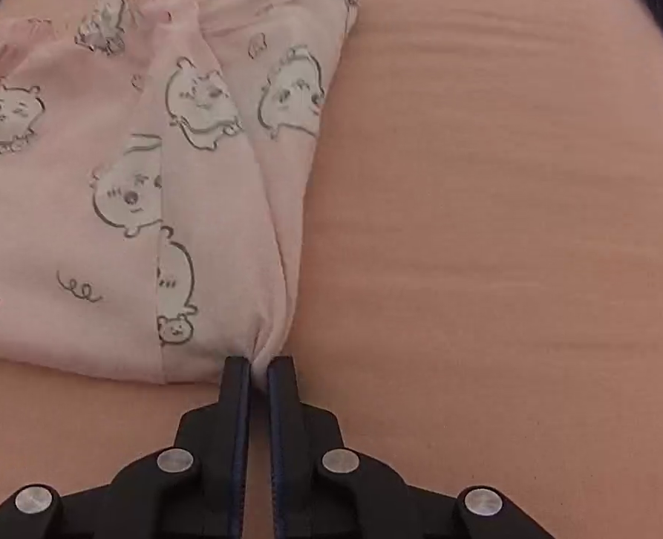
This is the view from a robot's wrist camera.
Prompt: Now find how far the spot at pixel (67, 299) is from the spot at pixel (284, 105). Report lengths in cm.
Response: 9.4 centimetres

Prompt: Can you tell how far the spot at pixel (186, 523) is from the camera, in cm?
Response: 6.4 centimetres

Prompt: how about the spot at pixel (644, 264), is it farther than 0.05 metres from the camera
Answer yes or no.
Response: yes

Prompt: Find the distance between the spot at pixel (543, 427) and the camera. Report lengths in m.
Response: 0.105 metres

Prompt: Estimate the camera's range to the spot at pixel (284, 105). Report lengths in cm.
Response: 14.2 centimetres

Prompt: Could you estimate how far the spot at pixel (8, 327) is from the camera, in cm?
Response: 12.2 centimetres

